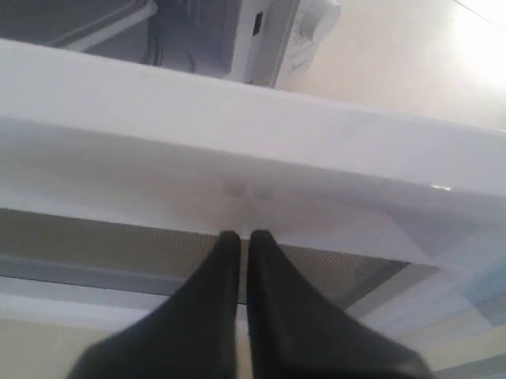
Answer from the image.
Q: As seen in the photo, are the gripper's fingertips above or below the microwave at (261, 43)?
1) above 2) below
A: 2
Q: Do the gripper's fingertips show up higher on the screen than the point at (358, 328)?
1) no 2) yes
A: 2
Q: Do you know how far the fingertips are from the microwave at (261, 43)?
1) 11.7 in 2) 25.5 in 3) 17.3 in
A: 1
